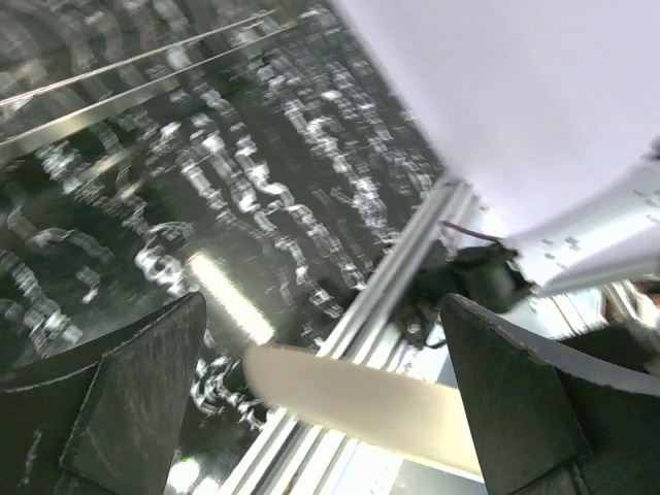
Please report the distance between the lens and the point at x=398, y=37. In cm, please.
It's about 71.3 centimeters away.
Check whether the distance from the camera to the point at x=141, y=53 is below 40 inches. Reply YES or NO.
YES
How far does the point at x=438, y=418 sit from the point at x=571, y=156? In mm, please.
My estimate is 703 millimeters.
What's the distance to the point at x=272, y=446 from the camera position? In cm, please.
It's 38.7 centimeters away.
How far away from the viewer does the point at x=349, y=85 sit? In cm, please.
Depth: 66.4 centimeters.
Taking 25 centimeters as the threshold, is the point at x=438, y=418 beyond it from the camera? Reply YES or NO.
NO
